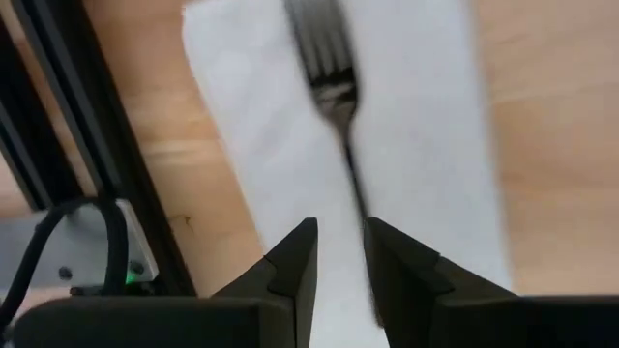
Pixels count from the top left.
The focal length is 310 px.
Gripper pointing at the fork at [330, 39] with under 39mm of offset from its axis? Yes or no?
no

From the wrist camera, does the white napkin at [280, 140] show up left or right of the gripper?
left

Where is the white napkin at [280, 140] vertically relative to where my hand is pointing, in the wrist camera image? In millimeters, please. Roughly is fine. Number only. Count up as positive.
21

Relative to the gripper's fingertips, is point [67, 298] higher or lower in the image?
lower

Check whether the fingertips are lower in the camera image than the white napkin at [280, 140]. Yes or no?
yes

